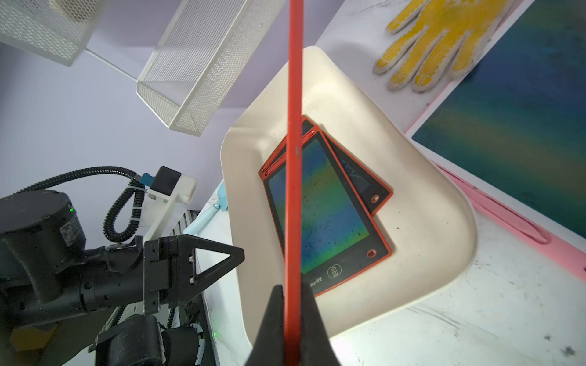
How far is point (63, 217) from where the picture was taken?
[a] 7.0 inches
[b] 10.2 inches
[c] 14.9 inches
a
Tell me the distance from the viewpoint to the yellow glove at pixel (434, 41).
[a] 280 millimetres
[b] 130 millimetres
a
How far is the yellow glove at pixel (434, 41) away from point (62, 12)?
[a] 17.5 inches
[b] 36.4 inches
a
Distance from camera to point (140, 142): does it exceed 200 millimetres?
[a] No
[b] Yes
b
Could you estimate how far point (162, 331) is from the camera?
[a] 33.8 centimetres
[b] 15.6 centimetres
a
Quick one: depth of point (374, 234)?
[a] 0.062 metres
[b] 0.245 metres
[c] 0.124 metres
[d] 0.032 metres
b
